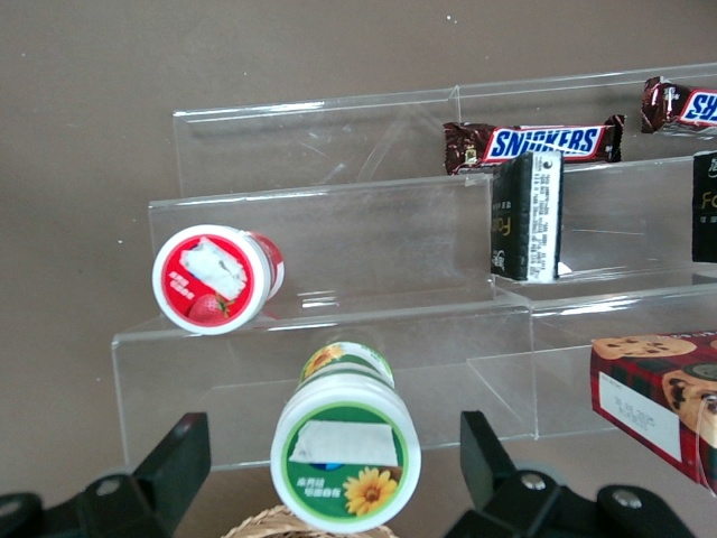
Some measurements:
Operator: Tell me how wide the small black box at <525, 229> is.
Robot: 1.7 inches
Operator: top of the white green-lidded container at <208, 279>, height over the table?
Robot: 6.8 inches
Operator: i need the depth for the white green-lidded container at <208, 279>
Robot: 8.2 inches
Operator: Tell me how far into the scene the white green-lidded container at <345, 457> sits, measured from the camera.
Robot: 5.9 inches
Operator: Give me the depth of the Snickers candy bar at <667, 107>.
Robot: 13.2 inches
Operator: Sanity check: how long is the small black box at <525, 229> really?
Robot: 2.8 inches
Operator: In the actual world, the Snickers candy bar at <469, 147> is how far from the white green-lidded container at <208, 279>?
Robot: 9.1 inches
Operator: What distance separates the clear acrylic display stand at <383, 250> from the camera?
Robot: 11.9 inches
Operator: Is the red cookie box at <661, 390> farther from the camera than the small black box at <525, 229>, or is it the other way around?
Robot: the small black box
